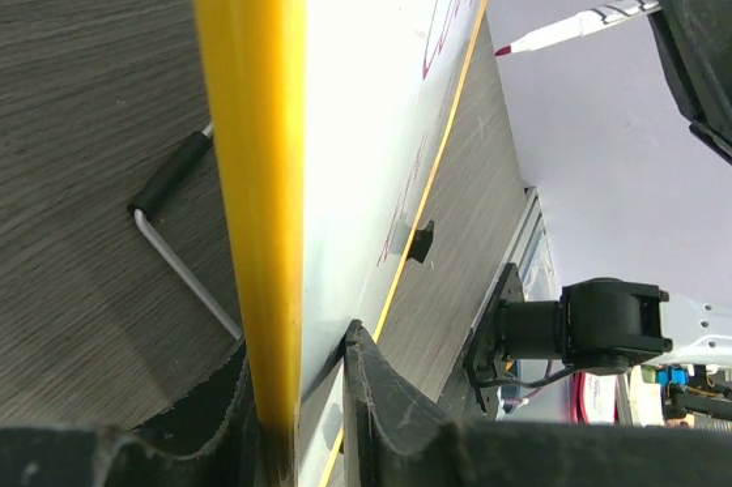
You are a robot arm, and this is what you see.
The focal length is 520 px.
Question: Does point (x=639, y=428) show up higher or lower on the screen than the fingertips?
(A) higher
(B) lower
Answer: B

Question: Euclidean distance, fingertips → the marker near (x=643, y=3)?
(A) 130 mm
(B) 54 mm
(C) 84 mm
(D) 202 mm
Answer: D

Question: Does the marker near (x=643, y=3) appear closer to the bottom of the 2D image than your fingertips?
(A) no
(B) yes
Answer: A

